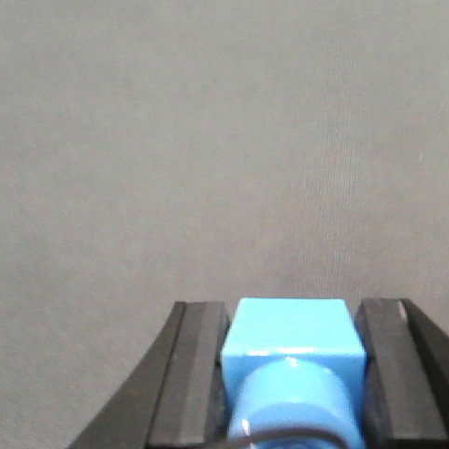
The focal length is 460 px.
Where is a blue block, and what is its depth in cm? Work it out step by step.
Location: (294, 354)
Edges: (223, 370), (363, 374)
Apparent size = sqrt((363 - 223)**2 + (374 - 370)**2) = 140 px
Physical size ~ 2.8 cm
Distance = focal length * physical size / apparent size = 460 * 2.8 / 140 = 9.2 cm
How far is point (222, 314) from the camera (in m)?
0.104
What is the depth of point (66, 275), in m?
0.373
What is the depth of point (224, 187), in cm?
42.0
